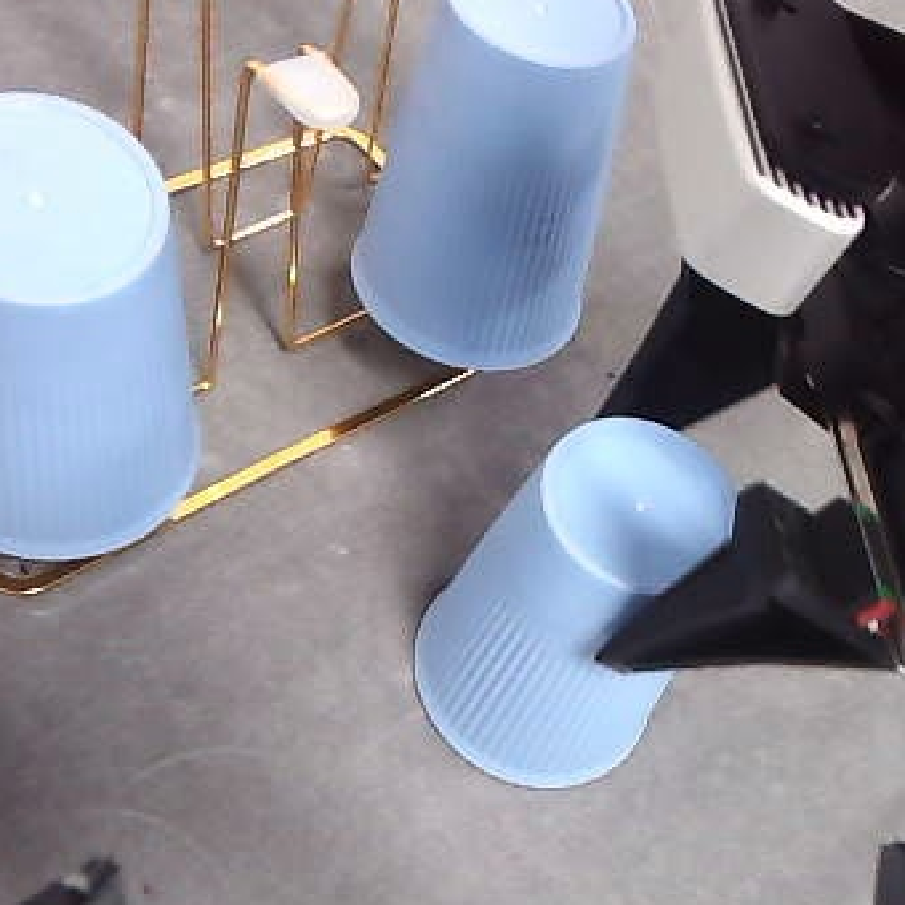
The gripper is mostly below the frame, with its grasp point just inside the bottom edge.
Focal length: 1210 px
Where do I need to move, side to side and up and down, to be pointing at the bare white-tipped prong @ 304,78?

To aim the arm at the bare white-tipped prong @ 304,78, jog it 52 millimeters to the left and 87 millimeters up.

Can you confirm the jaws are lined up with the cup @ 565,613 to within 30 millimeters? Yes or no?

no

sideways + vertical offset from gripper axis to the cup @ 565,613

The sideways and vertical offset from the gripper's axis to the cup @ 565,613 is 15 millimeters to the right and 43 millimeters down.

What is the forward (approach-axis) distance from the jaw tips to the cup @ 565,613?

Only counting the approach direction, the cup @ 565,613 is forward of the fingertip plane by 188 millimeters.

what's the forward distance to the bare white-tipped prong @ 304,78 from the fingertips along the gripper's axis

Along the gripper's pointing direction, the bare white-tipped prong @ 304,78 lies ahead of the fingertips by 231 millimeters.

